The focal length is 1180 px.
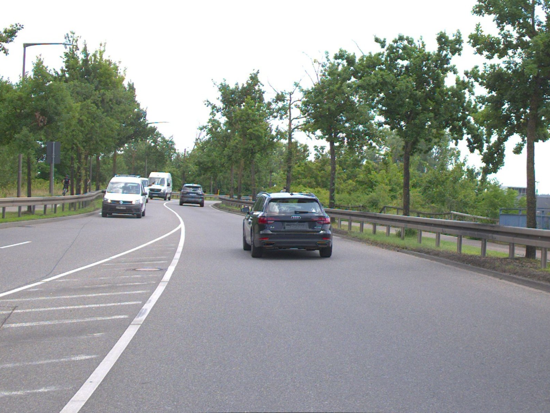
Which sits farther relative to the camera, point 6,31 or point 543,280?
point 6,31

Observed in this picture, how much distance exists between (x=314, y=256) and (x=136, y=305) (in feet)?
38.0

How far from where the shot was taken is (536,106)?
78.0ft

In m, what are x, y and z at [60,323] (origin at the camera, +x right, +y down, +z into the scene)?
(-2.46, 1.33, 13.53)

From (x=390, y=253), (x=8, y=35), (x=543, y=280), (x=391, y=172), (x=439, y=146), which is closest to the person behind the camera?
(x=543, y=280)

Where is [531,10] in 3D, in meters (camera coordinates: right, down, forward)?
(5.10, -3.86, 23.34)

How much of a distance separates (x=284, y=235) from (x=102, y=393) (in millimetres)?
15796

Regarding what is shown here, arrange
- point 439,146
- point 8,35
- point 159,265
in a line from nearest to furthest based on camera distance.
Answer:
point 159,265 → point 8,35 → point 439,146

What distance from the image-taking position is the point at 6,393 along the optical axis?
29.8ft

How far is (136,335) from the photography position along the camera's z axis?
493 inches

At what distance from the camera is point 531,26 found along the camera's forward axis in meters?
22.8

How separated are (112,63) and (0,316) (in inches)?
2245

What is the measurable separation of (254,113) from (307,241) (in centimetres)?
4665

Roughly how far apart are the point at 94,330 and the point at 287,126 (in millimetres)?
59134

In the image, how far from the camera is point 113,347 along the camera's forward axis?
11588mm

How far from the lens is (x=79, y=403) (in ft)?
28.3

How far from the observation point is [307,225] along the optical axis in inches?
967

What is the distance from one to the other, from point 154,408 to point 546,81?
16.2 m

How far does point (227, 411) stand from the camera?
8.31 metres

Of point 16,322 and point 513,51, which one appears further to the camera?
point 513,51

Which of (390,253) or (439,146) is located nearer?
(390,253)

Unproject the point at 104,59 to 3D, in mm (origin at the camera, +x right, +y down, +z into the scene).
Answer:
(-10025, -8582, 69408)

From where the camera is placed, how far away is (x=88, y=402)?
8605mm
